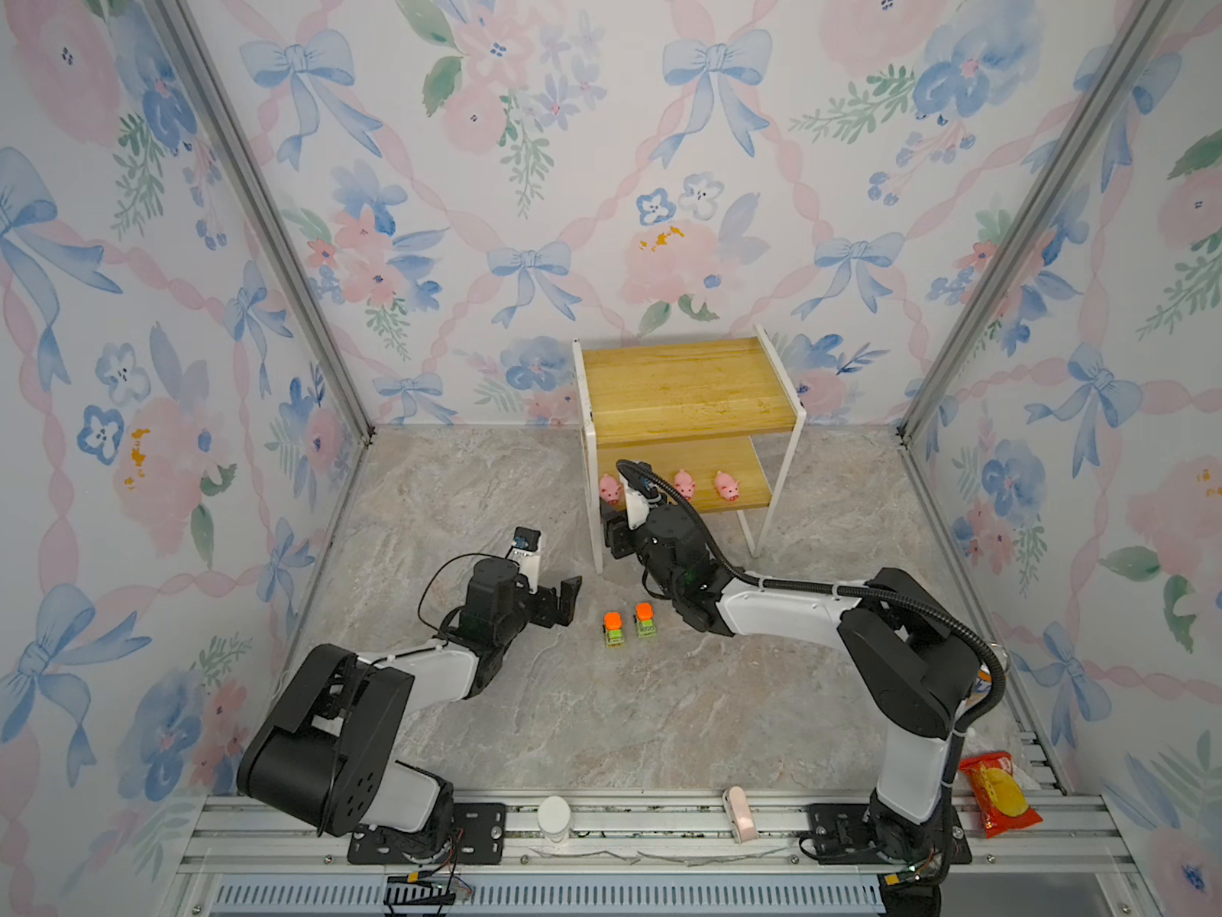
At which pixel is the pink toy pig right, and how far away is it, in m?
(726, 486), 0.894 m
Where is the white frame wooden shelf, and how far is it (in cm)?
(724, 416), 78.2 cm
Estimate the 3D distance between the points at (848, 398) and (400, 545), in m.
0.950
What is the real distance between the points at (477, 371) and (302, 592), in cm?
53.0
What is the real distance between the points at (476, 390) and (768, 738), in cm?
84.0
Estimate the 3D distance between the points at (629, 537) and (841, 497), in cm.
52.9
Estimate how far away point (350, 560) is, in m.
1.032
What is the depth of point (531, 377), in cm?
116.3
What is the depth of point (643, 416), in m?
0.785
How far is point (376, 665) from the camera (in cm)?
50.2
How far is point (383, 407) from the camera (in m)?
1.225
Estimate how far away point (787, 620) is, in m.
0.601
